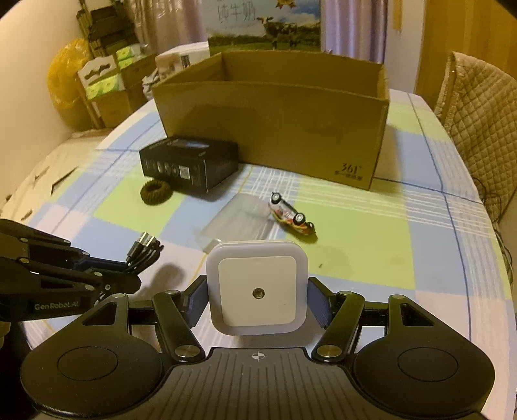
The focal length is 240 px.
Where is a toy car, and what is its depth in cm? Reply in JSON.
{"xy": [282, 210], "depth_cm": 25.6}
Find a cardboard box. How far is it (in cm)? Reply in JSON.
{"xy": [311, 114], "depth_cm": 25.0}
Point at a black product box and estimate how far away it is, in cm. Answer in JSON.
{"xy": [194, 165], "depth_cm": 28.4}
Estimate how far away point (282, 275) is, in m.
0.129
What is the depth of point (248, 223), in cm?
28.0
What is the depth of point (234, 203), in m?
0.300
